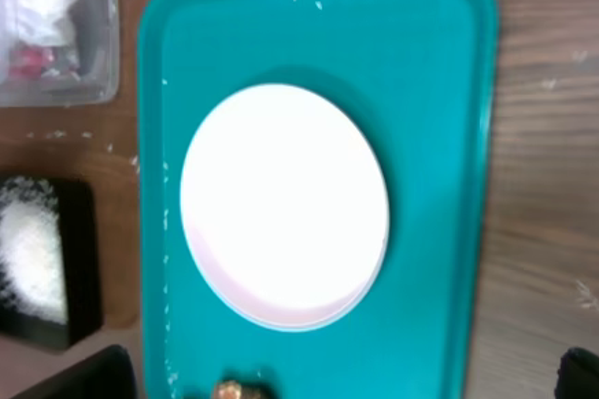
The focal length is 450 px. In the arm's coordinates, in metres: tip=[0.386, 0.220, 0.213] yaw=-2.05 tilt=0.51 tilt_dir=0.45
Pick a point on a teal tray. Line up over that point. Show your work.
Teal tray: pixel (365, 32)
Where the gripper would land: (482, 223)
Gap right in the image ≈ -0.085 m
Gap up in the image ≈ 0.129 m
Image right, in the arm's axes = (cos(yaw), sin(yaw)) = (cos(-2.05), sin(-2.05)) = (-0.461, -0.887)
Image up, in the arm's axes = (-sin(yaw), cos(yaw)) = (0.887, -0.461)
Move = gap right × image right + gap up × image up = -0.085 × (-0.461, -0.887) + 0.129 × (0.887, -0.461) = (0.154, 0.016) m
New position = tip + move = (0.386, 0.220) + (0.154, 0.016) = (0.540, 0.236) m
Distance to move = √(0.154² + 0.016²) = 0.155 m
Lined up before the move (within 0.02 m)? 0.155 ≥ 0.02, so no
